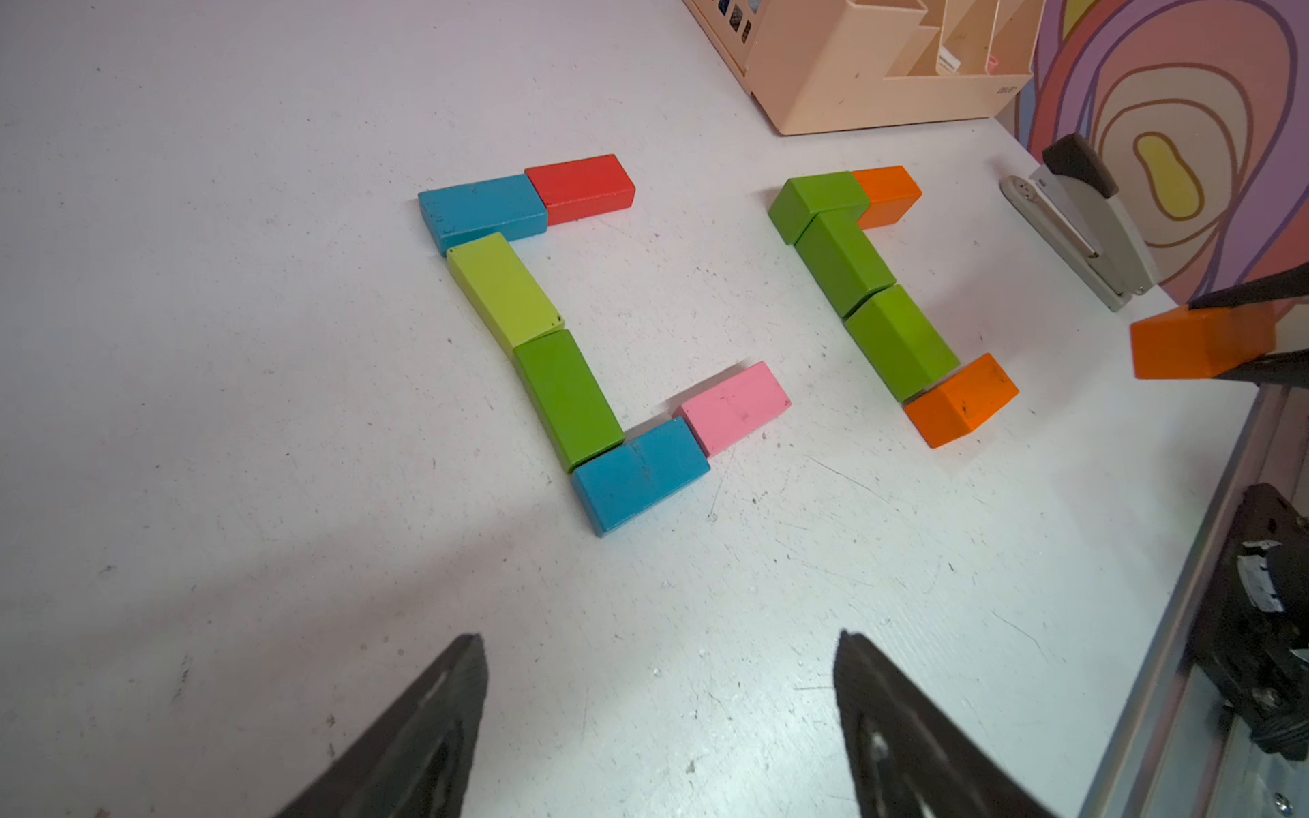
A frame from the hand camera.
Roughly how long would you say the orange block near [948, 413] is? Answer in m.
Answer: 0.064 m
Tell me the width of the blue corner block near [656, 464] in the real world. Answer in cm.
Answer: 2.9 cm
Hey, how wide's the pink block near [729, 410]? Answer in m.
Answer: 0.029 m
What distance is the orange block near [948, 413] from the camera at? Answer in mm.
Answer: 270 mm
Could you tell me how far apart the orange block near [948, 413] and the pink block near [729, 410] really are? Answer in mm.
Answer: 138 mm
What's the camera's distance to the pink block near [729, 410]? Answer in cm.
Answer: 23.6 cm
